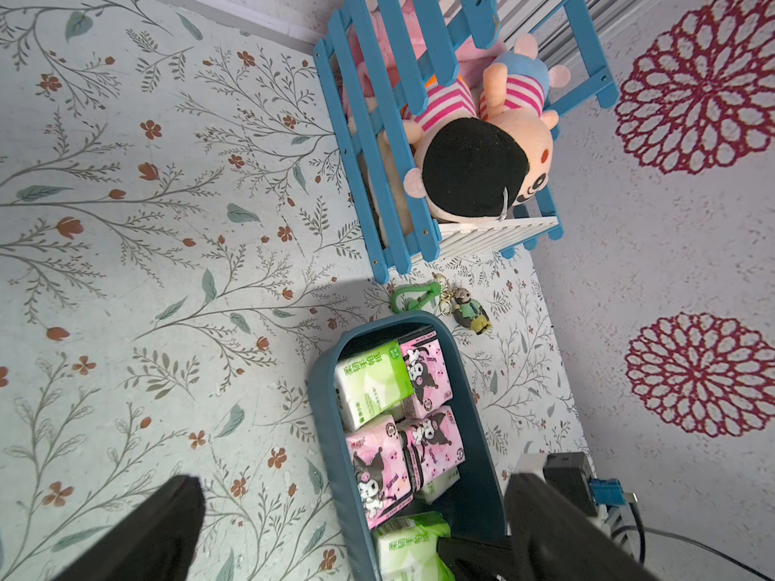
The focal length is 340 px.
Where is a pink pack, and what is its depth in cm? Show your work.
Pixel: (374, 444)
Opposite edges: (369, 422), (394, 513)
Span in the image = √((394 - 369)² + (513 - 422)²) = 94 px
Real span ≈ 7.7 cm
Distance = focal length × real span / span in the image = 340 × 7.7 / 94 = 27.9 cm
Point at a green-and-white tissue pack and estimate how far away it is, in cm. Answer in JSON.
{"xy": [371, 375], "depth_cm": 30.3}
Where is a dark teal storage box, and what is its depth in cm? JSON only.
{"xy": [469, 506], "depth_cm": 37.9}
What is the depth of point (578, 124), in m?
0.62
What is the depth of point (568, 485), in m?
0.26
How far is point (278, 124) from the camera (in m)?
0.39
